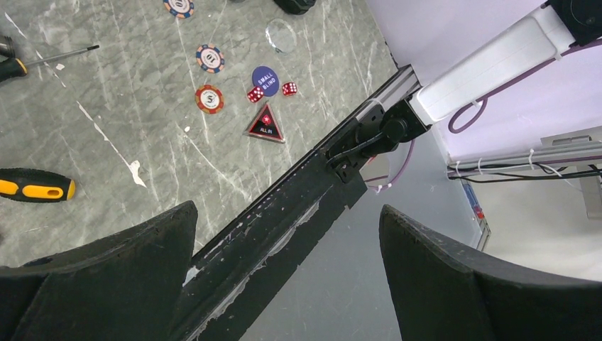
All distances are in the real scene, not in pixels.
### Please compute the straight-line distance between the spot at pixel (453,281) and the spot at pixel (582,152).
About 755 millimeters, straight-line.

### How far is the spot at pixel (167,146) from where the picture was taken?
Approximately 378 millimeters.

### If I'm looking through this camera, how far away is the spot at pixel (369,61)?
The depth is 656 millimeters.

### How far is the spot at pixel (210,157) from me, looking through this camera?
412 millimeters or so.

